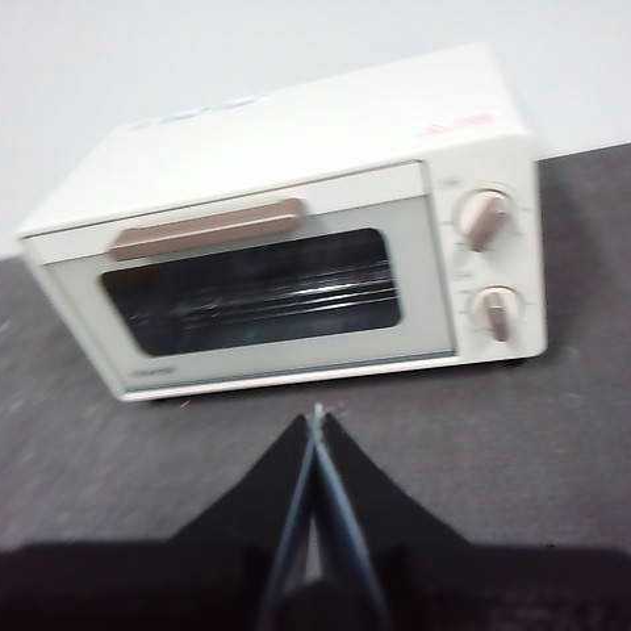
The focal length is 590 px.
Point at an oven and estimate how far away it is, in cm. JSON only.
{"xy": [279, 237], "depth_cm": 41.2}
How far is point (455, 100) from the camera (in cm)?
41.3
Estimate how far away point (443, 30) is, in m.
0.67
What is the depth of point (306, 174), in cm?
38.0
